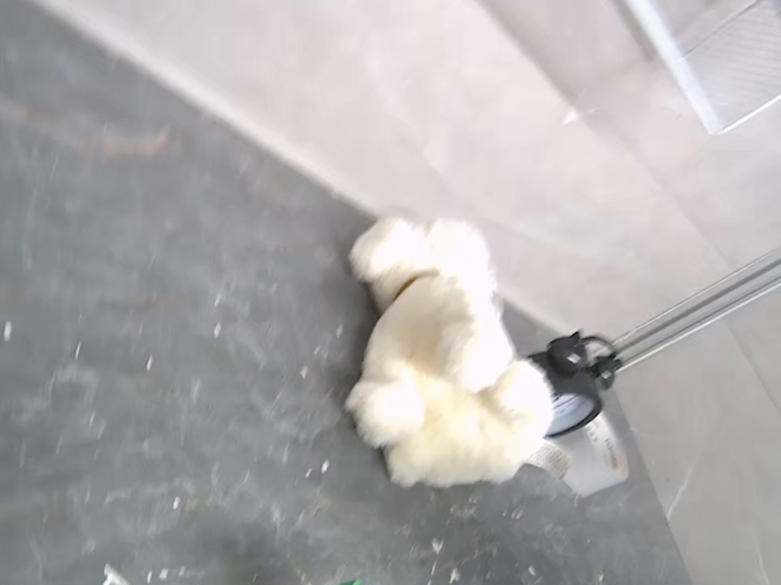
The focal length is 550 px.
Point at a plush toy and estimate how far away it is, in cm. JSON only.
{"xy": [426, 279], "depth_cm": 44.9}
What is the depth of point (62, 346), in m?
0.30
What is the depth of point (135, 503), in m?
0.28
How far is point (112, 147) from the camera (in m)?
0.39
